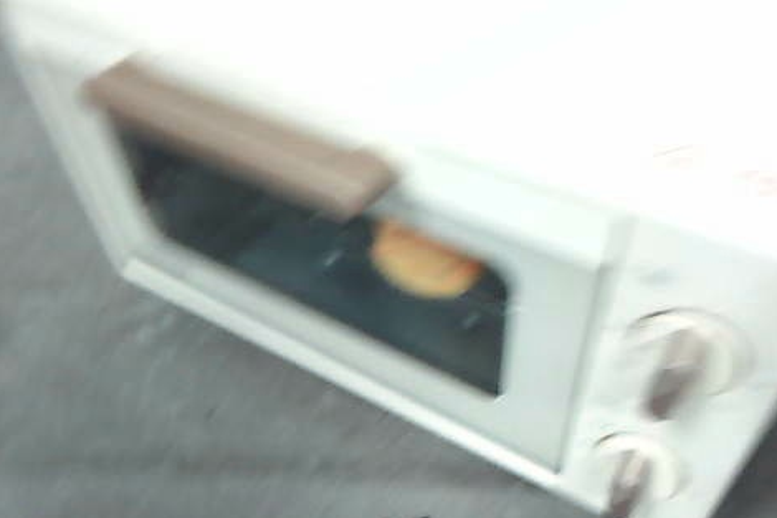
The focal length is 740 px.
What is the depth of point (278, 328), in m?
0.424
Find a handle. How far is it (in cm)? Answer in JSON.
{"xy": [334, 179], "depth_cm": 24.8}
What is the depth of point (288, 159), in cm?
25.8
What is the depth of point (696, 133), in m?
0.234
